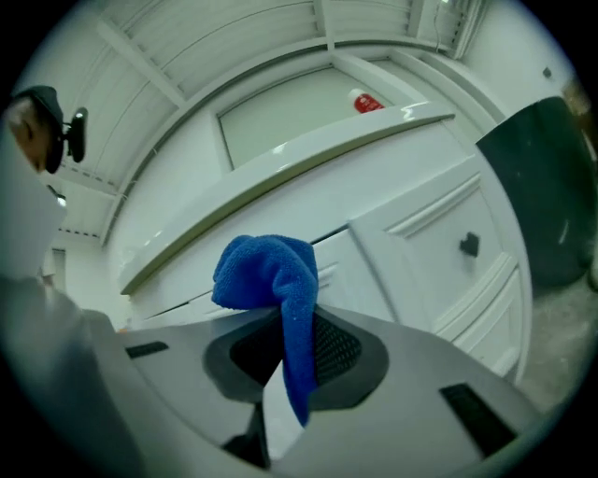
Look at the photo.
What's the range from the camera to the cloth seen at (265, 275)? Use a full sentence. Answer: The estimated depth of the cloth seen at (265, 275) from the camera is 0.094 m.
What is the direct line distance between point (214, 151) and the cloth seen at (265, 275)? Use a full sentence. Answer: The distance from point (214, 151) to the cloth seen at (265, 275) is 1.290 m.
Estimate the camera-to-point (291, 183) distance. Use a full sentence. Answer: In camera coordinates, point (291, 183) has a depth of 0.191 m.
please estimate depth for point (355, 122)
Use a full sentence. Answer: Point (355, 122) sits 0.171 m from the camera.
